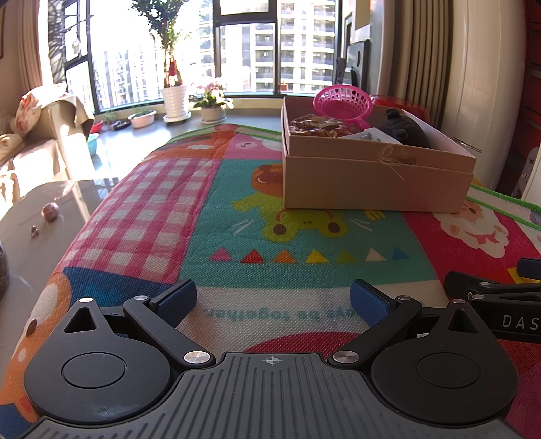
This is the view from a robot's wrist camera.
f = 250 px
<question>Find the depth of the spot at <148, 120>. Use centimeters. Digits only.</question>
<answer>257.6</answer>
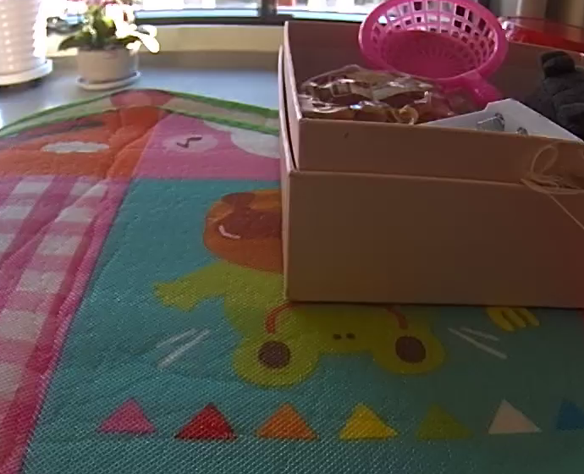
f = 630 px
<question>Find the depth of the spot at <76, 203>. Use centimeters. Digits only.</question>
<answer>29.7</answer>
